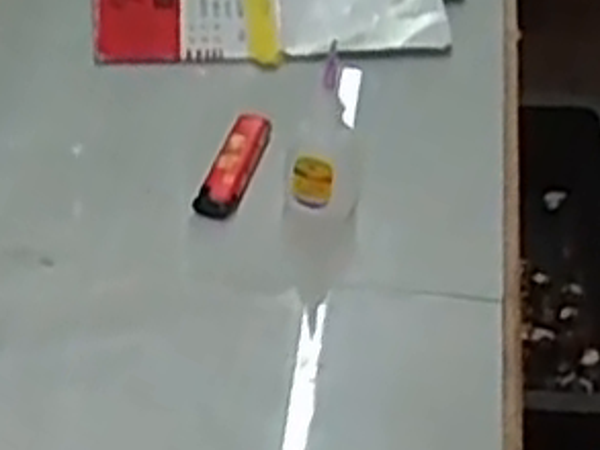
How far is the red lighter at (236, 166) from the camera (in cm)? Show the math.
Edge pixels: (260, 114), (208, 219)
Physical size ≈ 5.9 cm
Size in pixels = √((260 - 208)² + (219 - 114)²) = 117 px
Focal length ≈ 1280 px
Depth = focal length · physical size / size in pixels = 1280 · 5.9 / 117 = 64.5 cm
